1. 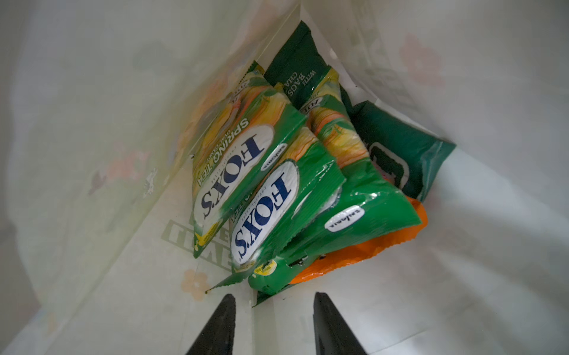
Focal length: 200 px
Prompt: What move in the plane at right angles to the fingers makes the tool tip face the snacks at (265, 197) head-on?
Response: Left by 0.2 inches, then up by 0.7 inches

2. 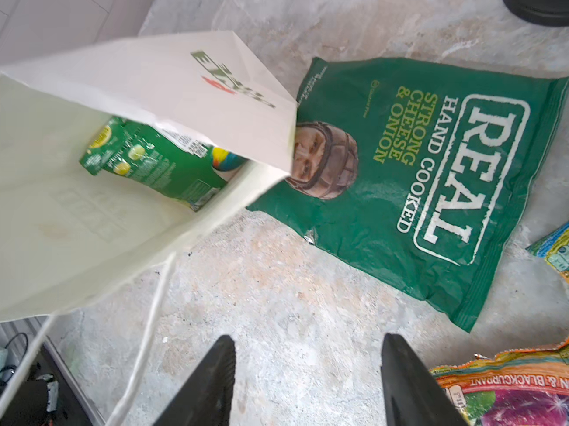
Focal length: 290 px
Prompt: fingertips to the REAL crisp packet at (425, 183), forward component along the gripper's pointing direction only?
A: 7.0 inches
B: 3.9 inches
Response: A: 7.0 inches

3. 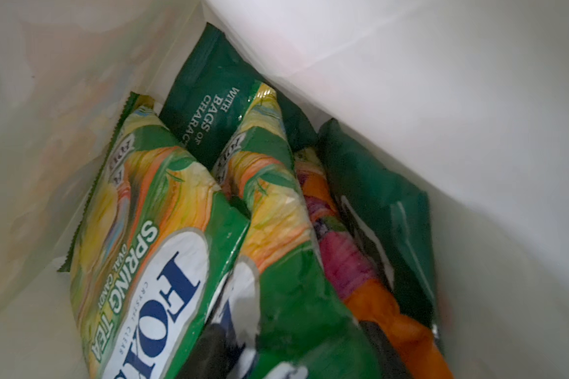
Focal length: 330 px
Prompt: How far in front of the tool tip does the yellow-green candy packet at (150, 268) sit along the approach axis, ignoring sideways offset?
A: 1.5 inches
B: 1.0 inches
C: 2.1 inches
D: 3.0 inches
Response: A: 1.5 inches

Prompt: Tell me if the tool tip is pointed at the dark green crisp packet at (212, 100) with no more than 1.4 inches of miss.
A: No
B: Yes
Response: A: No

